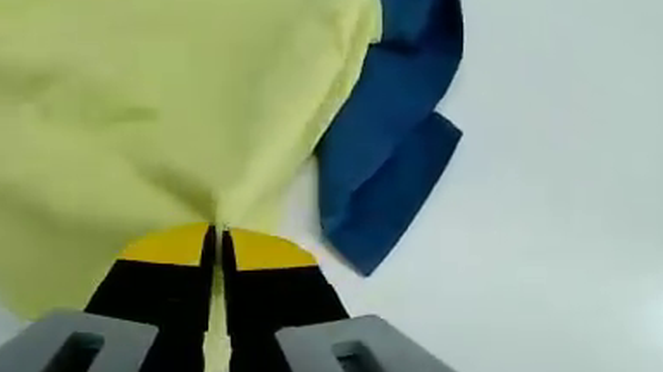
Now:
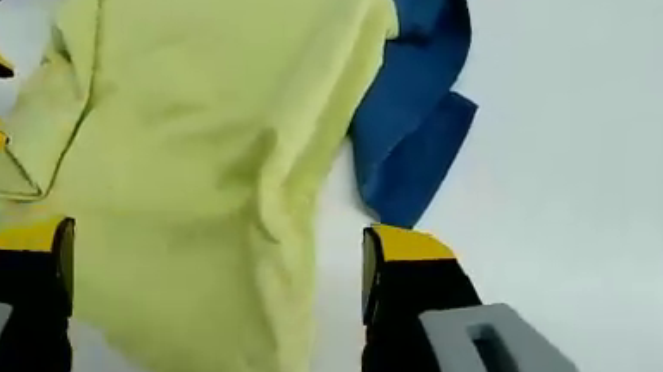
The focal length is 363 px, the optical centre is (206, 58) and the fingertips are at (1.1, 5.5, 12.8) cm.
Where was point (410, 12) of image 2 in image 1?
[397, 13]
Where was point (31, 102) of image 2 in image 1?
out of view
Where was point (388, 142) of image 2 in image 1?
[359, 166]
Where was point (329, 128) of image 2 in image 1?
[292, 142]
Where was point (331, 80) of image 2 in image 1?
[299, 85]
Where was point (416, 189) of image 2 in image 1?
[385, 227]
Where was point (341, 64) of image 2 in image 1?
[313, 68]
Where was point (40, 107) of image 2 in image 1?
out of view
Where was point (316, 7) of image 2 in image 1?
out of view
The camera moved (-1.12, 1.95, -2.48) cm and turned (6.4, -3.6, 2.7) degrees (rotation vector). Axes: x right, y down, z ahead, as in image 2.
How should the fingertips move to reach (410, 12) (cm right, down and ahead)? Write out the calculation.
Same point in image 1: (397, 13)
Lens distortion: large, but it has little effect on this depth
With the camera's turn undone = (397, 13) rotated by (-6.4, 3.6, -2.7) degrees = (424, 43)
Disparity in y = 43 − 12 = 31 px
Pixels from centre = 43 − 58 = -15 px
Depth = (focal length × move down − pixels from centre × move ahead) ÷ disparity = (363 × 1.95 − (-15) × (-2.48)) ÷ 31 = (707.85 − 37.2) ÷ 31 = 670.65 ÷ 31 = 21.6 cm
Right of the camera ≈ 13.8 cm
Down from the camera ≈ -3.1 cm
Offset = (right, down, depth) − fingertips = (13.8, -3.1, 21.6) − (1.1, 5.5, 12.8) = (12.7, -8.6, 8.8) cm
Would closing now pinch that exact spot? no
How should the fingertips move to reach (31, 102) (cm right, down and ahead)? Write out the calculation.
Same point in image 1: out of view, so can't triangulate
Estimated depth ≈ 23.0 cm
Right of the camera ≈ -12.1 cm
Down from the camera ≈ 3.0 cm
Offset = (right, down, depth) − fingertips = (-12.1, 3.0, 23.0) − (1.1, 5.5, 12.8) = (-13.2, -2.5, 10.2) cm
Would closing now pinch that exact spot? no
